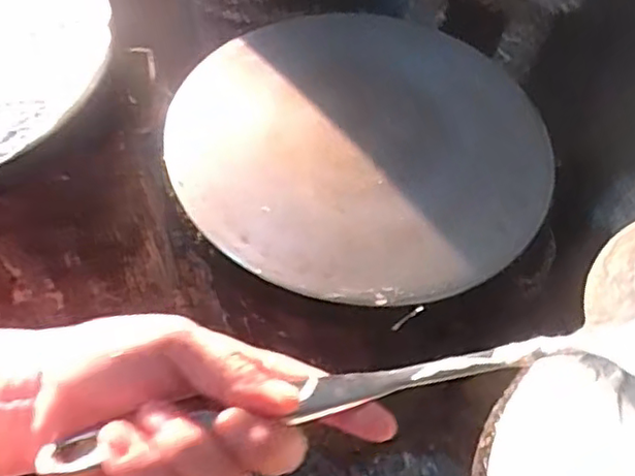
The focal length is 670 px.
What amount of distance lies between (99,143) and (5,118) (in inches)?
3.75

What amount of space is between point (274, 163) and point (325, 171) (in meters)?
0.05

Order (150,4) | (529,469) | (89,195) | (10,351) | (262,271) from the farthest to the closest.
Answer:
(150,4)
(89,195)
(262,271)
(529,469)
(10,351)

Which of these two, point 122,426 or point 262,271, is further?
point 262,271

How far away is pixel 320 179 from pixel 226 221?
10.1 cm

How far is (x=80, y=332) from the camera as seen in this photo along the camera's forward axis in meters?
0.30

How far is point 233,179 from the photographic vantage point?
638 millimetres

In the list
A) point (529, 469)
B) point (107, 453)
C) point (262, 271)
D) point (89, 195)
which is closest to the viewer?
point (107, 453)

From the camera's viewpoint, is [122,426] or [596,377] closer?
[122,426]

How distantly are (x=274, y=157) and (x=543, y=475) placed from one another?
1.207ft

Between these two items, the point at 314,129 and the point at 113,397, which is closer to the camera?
the point at 113,397

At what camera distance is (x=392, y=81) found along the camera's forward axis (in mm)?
692

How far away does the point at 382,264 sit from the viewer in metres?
0.60

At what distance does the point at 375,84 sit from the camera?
692 mm

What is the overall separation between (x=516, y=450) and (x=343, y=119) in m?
0.36

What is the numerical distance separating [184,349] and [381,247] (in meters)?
0.34

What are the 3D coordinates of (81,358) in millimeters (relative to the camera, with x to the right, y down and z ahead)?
(-101, 52, 294)

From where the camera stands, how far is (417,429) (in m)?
0.94

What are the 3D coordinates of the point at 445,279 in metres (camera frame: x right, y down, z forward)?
(0.114, 0.037, 0.593)

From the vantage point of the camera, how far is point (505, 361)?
338 millimetres

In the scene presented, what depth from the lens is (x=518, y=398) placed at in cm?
53.1

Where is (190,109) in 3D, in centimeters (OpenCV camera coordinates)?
(-12.9, -13.0, 68.9)

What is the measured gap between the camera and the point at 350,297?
57.7 cm
